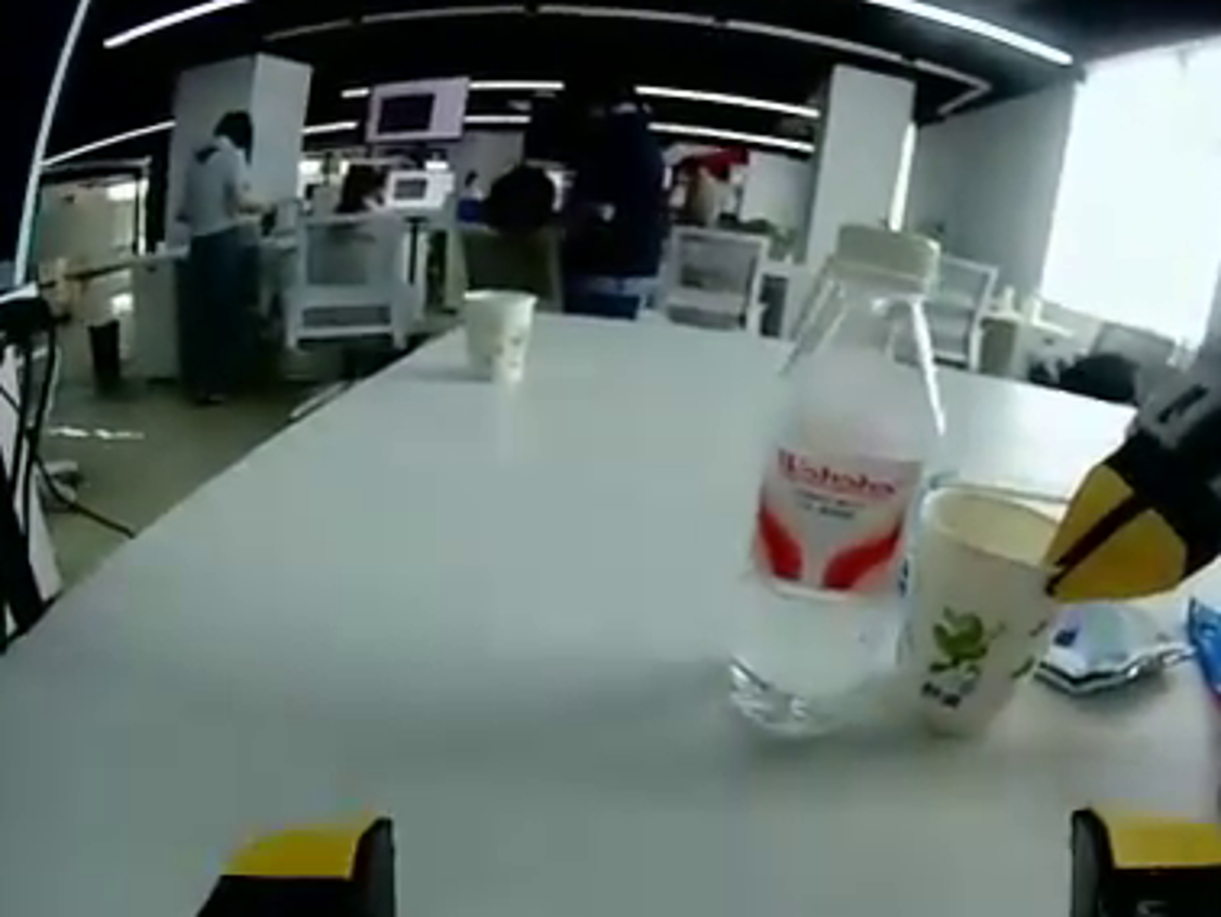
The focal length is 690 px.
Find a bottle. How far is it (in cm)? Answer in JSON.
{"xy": [857, 431], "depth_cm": 19.5}
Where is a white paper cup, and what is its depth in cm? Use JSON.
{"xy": [980, 608], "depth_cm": 22.4}
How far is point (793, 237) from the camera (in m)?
5.11
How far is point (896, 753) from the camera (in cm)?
24.1
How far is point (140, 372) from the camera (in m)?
2.84
